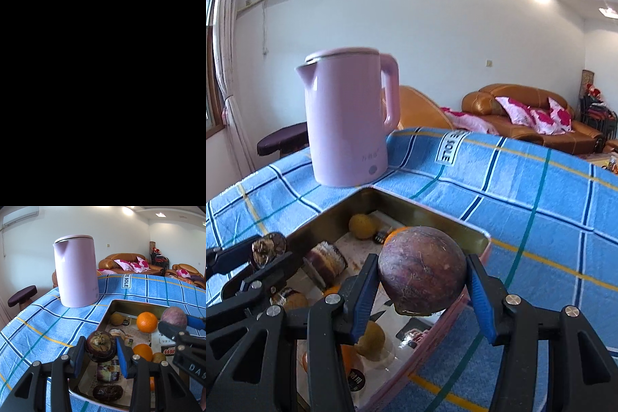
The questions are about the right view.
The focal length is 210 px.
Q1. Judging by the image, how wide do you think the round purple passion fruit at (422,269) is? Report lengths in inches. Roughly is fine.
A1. ~2 in

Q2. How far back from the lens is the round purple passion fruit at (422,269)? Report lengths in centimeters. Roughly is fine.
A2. ~9 cm

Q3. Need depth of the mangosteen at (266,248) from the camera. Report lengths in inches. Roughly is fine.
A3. ~5 in

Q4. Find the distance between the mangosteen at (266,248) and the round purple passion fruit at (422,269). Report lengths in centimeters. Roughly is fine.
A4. ~12 cm

